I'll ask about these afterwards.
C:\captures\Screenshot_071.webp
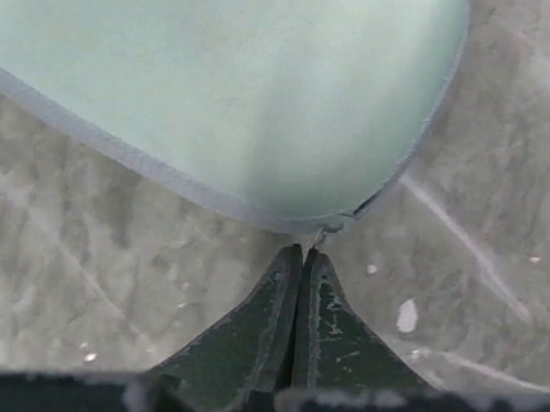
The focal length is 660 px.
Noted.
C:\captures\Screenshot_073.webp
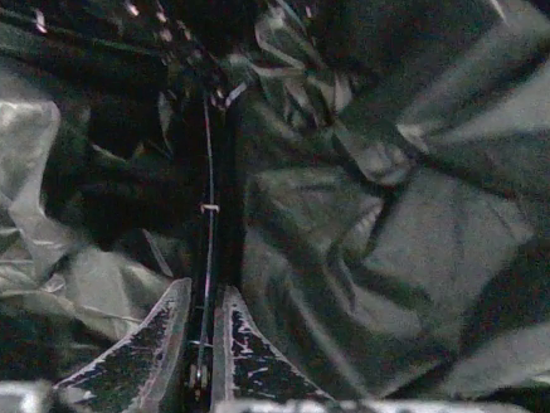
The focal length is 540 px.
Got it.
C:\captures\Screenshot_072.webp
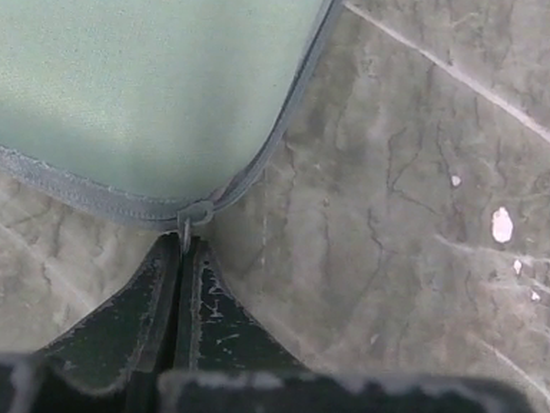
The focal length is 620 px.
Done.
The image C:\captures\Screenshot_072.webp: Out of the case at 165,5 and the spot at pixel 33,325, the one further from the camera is the spot at pixel 33,325.
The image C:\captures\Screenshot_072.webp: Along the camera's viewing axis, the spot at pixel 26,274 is 154 mm out.
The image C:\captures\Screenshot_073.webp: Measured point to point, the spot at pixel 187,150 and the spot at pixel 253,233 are 38 mm apart.
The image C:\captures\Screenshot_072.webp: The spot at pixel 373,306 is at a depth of 156 mm.
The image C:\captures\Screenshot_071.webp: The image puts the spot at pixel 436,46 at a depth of 130 mm.
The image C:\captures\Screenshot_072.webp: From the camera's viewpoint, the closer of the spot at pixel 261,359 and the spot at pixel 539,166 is the spot at pixel 261,359.
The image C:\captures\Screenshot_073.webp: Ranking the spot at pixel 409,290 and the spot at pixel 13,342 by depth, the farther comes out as the spot at pixel 13,342.
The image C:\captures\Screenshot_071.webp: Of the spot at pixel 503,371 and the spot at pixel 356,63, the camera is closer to the spot at pixel 356,63.
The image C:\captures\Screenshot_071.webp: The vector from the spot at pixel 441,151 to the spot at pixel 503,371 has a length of 61 mm.
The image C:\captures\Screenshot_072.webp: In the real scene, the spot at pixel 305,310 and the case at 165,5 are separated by 80 mm, point to point.
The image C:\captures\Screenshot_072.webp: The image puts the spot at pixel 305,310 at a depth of 155 mm.
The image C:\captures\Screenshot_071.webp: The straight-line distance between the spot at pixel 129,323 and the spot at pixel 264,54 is 82 mm.
